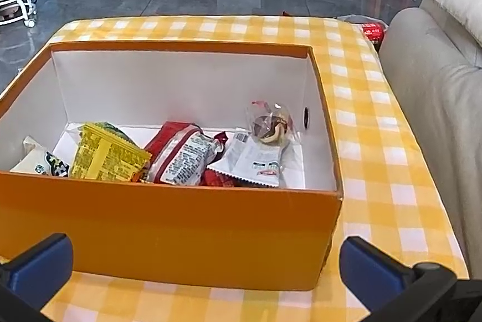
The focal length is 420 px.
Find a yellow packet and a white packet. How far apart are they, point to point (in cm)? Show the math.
Yellow packet: pixel (104, 157), depth ≈ 37.7 cm
White packet: pixel (249, 160), depth ≈ 40.5 cm
Difference across the image ≈ 13.6 cm
Depth difference = 40.5 - 37.7 = 2.8 cm
Distance = √(difference across the image² + depth difference²) = √(13.6² + 2.8²) = 13.9 cm
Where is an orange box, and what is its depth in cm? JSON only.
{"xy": [246, 237], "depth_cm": 28.7}
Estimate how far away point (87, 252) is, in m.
0.322
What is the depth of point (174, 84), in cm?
46.3
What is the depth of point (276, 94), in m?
0.456
